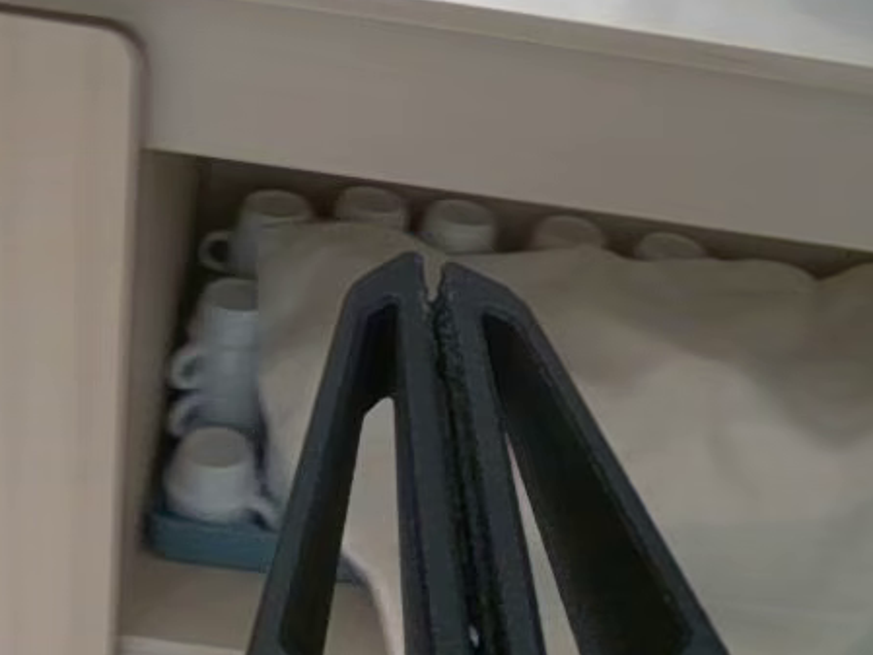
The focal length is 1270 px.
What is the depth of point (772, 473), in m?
0.908
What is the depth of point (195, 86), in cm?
67.2
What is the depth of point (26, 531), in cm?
83.9
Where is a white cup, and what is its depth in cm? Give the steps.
Pixel: (212, 469)
Opposite edges: (218, 523), (222, 428)
Size in pixels = sqrt((222 - 218)^2 + (523 - 428)^2) = 95 px
Physical size ≈ 7.2 cm
Depth = focal length * physical size / size in pixels = 1270 * 7.2 / 95 = 96.3 cm
